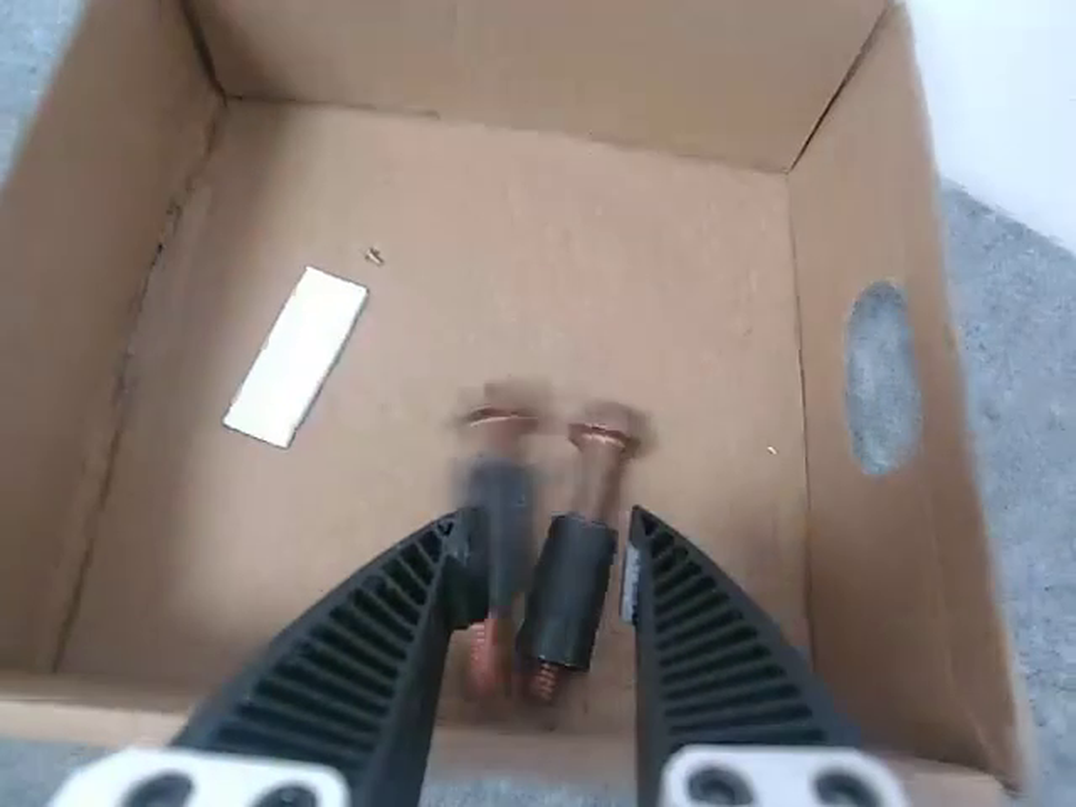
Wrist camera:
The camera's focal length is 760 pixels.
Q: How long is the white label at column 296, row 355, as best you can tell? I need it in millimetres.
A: 52 millimetres
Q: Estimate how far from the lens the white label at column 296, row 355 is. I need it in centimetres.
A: 21 centimetres
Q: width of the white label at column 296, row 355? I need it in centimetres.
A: 2 centimetres
